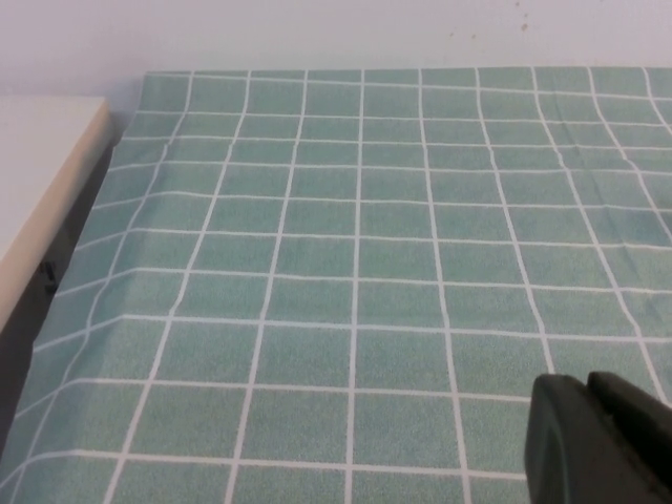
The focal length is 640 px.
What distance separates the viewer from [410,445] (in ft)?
0.868

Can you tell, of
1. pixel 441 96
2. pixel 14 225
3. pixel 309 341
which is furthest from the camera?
pixel 441 96

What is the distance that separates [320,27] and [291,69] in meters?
0.040

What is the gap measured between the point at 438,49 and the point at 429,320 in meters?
0.276

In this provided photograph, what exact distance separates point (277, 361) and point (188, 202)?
0.455 feet

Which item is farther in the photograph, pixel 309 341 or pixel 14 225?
pixel 14 225

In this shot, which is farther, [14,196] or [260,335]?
[14,196]

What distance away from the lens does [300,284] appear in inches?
13.21

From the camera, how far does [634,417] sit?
0.096 meters

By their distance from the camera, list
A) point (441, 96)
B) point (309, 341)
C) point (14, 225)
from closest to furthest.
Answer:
1. point (309, 341)
2. point (14, 225)
3. point (441, 96)

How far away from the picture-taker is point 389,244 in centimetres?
36.3

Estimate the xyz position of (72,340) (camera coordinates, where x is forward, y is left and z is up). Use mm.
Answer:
(306, 126, -39)

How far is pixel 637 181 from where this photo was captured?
0.417 meters

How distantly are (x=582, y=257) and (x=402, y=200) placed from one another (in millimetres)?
109

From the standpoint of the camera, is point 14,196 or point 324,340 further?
point 14,196

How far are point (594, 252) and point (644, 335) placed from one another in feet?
0.204

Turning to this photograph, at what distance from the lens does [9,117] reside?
1.551ft

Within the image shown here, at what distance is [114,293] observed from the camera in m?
0.327

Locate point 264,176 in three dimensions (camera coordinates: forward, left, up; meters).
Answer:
(0.410, 0.048, 0.052)

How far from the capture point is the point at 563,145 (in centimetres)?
44.9

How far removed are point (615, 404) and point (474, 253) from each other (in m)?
0.263

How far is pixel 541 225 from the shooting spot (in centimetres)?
38.0

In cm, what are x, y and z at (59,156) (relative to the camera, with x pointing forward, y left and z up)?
(43.4, 18.8, 6.9)
